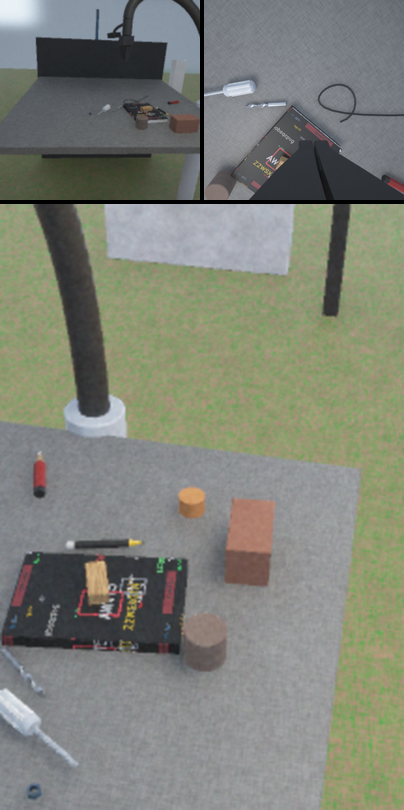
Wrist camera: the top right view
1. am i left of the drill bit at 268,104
no
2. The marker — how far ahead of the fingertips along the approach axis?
20.6 cm
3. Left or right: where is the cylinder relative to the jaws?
left
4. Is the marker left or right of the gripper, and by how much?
right by 20.3 cm
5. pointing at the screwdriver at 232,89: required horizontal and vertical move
left by 13.1 cm and up by 1.5 cm
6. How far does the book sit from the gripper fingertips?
23.6 cm
